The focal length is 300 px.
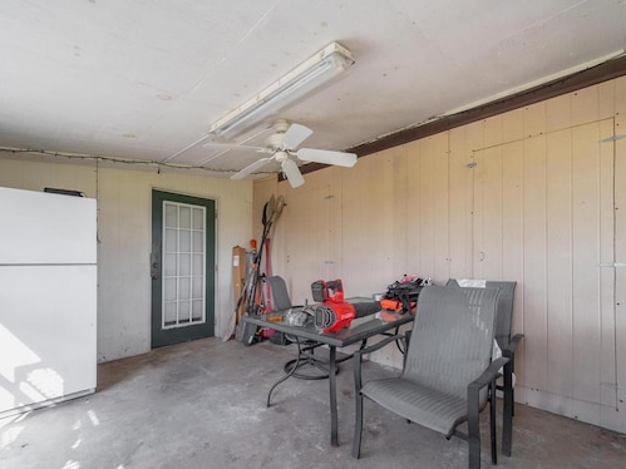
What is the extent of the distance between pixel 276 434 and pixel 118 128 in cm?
309

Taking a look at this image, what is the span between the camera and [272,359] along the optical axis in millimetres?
3788

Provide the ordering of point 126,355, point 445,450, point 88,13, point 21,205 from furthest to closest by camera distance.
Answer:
point 126,355 → point 21,205 → point 445,450 → point 88,13

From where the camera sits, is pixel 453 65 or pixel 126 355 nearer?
pixel 453 65

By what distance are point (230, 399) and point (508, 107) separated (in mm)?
3596

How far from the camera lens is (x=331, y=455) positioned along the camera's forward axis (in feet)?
6.30

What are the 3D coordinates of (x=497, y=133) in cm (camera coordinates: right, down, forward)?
(165, -90, 289)

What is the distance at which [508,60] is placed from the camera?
227 centimetres

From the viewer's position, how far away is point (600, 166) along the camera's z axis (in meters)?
2.39

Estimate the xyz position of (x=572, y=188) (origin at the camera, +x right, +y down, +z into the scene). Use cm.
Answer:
(200, -34, 249)

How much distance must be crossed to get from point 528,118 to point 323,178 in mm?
2365

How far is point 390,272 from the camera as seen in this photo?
3.58 m

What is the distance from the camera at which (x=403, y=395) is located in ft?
5.78

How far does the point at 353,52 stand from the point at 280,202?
9.94 feet

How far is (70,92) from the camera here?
2.24 meters

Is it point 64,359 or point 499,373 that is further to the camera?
point 64,359

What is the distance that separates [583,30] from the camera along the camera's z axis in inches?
79.8

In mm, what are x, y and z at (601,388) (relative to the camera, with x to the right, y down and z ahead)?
(2090, 1129, 2293)

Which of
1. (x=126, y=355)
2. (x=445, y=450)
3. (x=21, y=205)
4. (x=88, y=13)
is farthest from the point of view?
(x=126, y=355)

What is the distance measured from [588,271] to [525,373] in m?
0.96

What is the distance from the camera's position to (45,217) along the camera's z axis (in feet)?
8.41

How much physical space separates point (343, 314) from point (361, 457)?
2.98ft

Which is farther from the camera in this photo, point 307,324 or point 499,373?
point 307,324
